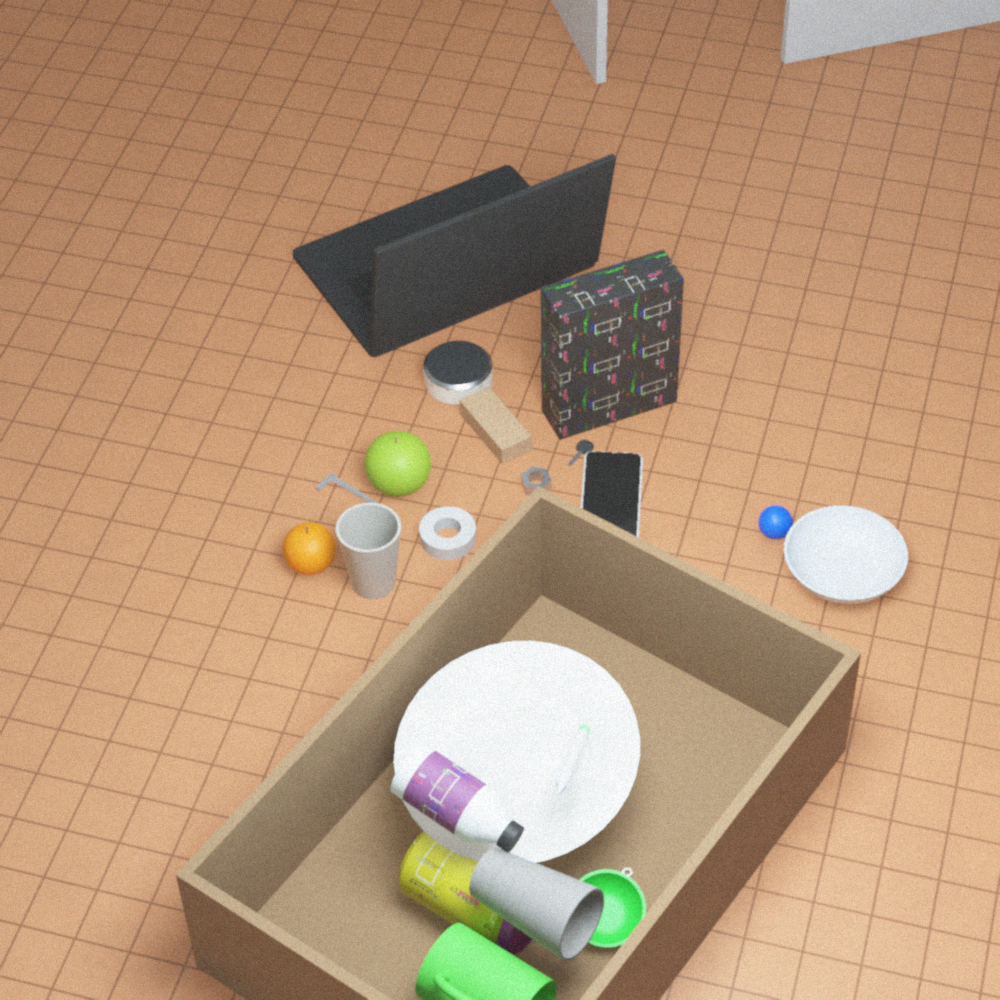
> From where this photo was taken, how far away is the plate seen at (528, 741)? Tell me briefly.
Roughly 2.4 metres.
> depth from camera for the can seen at (457, 371)
Answer in a sentence.
The can seen at (457, 371) sits about 2.8 metres away.
> Where along the depth axis is the key seen at (581, 450), counting from the camera? Tell me briefly.
2.8 metres or so.
> how far away is point (902, 942) from the camera in this shot
Tell me briefly.
Around 2.3 metres.
> Please compare point (570, 754) and point (6, 229) and say which is nearer to the camera. Answer in a sentence.
Point (570, 754) is nearer the lens.
> how far the plate seen at (528, 741) from the can seen at (457, 371)
Tell me briefly.
0.6 metres
> Tell me which of point (956, 805) and point (596, 197) is more distant from the lens. Answer in a sentence.
It's point (596, 197).
